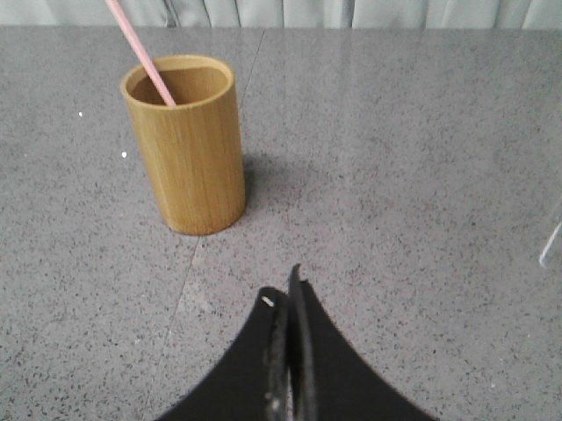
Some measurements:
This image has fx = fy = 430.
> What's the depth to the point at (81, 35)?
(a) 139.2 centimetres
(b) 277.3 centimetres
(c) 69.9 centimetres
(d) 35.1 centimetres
(c)
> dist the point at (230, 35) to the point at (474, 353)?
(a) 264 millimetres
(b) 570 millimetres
(b)
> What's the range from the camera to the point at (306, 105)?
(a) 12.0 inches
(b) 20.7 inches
(b)
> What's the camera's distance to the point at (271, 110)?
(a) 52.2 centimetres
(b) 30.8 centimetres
(a)
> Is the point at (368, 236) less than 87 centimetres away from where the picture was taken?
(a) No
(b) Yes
(b)
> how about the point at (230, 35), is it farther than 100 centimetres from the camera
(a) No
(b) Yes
(a)
